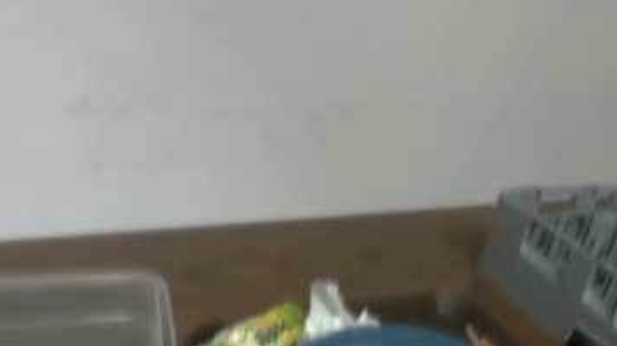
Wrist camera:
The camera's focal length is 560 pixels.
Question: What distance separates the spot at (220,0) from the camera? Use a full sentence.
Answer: The camera's distance to the spot at (220,0) comes out to 23.2 inches.

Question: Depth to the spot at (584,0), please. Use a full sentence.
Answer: The camera sees the spot at (584,0) at a depth of 30.9 inches.

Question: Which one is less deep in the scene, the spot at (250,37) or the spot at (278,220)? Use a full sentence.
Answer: The nearer to the camera, of the spot at (250,37) and the spot at (278,220), is the spot at (250,37).

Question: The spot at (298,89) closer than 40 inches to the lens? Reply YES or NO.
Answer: YES

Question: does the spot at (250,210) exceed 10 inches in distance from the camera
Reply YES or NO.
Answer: YES

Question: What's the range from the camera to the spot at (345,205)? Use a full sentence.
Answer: By my estimate, the spot at (345,205) is 29.3 inches from the camera.

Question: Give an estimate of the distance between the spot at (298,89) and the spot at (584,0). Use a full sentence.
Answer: The spot at (584,0) lies at a distance from the spot at (298,89) of about 17.5 inches.

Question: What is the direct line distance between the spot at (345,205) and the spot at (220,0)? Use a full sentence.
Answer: Measured point to point, the spot at (345,205) and the spot at (220,0) are 11.7 inches apart.

